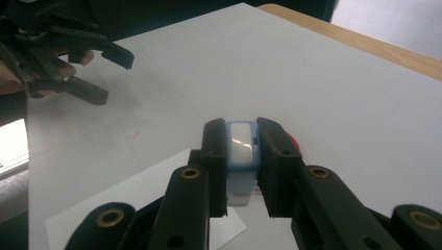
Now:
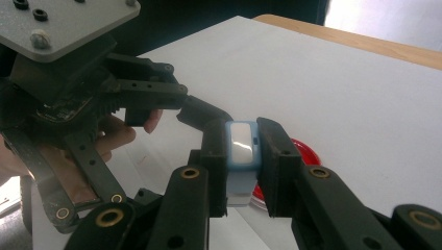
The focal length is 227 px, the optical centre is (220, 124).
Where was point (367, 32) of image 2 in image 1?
[372, 32]
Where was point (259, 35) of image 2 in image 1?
[260, 25]
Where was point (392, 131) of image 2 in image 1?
[372, 129]
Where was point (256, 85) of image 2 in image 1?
[252, 75]
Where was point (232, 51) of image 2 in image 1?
[233, 39]
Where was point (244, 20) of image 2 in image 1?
[248, 8]
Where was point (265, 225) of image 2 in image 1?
hidden
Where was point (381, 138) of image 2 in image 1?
[361, 134]
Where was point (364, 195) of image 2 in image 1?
hidden
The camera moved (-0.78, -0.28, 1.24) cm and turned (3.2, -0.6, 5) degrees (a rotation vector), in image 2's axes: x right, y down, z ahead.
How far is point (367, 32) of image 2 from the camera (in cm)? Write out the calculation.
In image 1: (372, 32)
Lens distortion: small
Corrected for the turn = (372, 32) rotated by (-3.2, 0.6, -5) degrees = (364, 33)
Disparity in x = 364 - 367 = -3 px, too small to triangulate
Depth: about 142.6 cm
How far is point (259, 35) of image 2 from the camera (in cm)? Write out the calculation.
In image 1: (260, 25)
Lens distortion: small
Corrected for the turn = (260, 25) rotated by (-3.2, 0.6, -5) degrees = (253, 36)
Disparity in x = 253 - 259 = -6 px, too small to triangulate
Depth: about 46.9 cm
